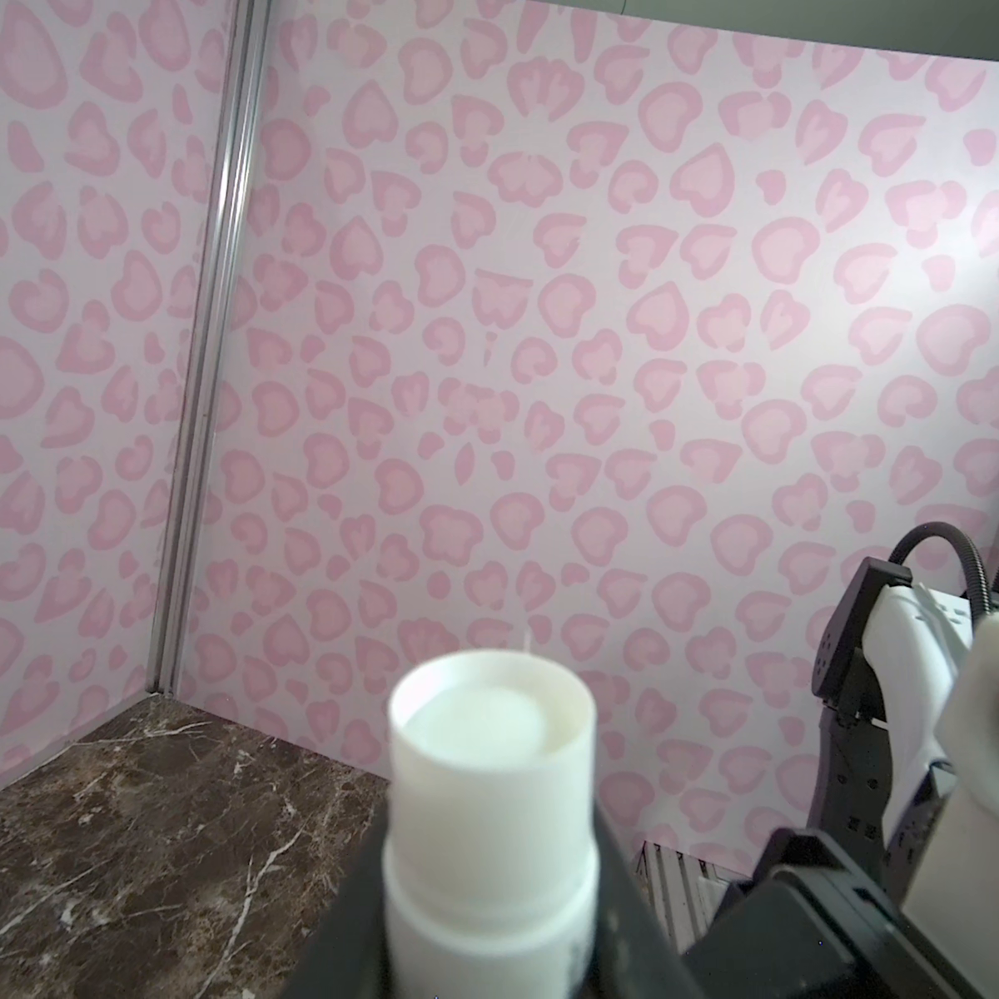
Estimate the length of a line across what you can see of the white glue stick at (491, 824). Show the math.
Real span ≈ 2.3 cm
Opposite edges: (390, 824), (592, 824)
Apparent span = 592 - 390 = 202 px
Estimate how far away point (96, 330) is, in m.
0.617
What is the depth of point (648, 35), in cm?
65.3
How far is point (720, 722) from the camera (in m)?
0.724
